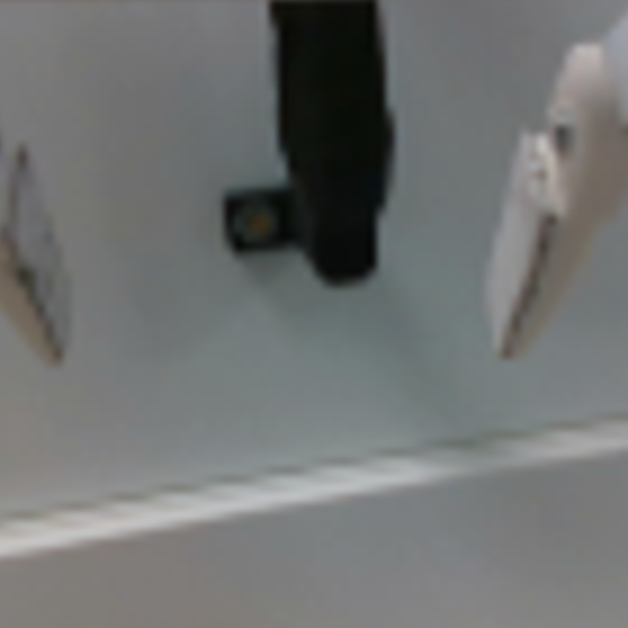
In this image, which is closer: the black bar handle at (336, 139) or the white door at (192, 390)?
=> The black bar handle.
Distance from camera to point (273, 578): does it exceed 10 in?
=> Yes.
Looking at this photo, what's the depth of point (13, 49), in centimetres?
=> Approx. 29.3 cm.
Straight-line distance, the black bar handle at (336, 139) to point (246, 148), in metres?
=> Approx. 0.075 m.
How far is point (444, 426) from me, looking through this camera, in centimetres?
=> Approx. 36.1 cm.
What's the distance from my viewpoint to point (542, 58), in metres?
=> Approx. 0.325 m.
